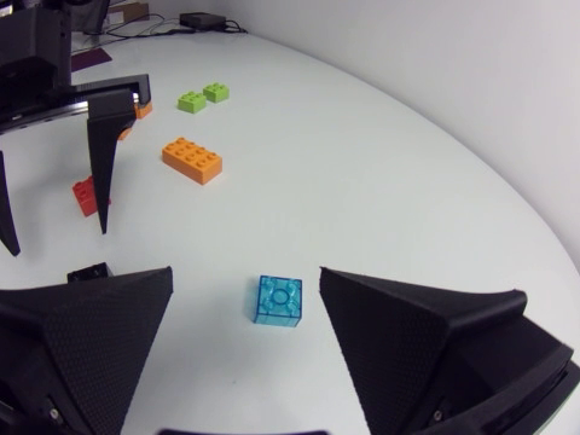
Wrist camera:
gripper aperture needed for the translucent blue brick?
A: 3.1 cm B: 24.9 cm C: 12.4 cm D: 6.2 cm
A
